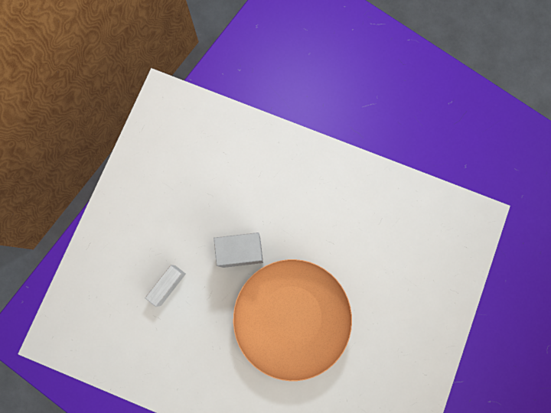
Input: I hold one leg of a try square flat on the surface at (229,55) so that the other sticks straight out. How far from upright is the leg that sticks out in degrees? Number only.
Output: 0
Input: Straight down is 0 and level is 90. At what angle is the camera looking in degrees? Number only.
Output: 9
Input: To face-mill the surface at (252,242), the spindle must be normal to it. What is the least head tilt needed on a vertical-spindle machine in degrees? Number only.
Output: 0
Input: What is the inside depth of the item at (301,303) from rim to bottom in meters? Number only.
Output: 0.038
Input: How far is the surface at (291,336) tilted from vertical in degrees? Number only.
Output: 90
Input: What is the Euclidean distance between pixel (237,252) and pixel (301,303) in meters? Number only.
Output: 0.129
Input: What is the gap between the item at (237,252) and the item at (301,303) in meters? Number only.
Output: 0.006
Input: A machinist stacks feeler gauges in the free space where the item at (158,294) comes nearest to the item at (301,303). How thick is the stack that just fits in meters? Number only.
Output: 0.079
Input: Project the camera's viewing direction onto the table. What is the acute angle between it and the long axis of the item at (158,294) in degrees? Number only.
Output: 34
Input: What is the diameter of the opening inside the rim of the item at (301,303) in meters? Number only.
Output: 0.147
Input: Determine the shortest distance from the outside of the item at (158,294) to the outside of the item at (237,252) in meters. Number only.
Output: 0.050
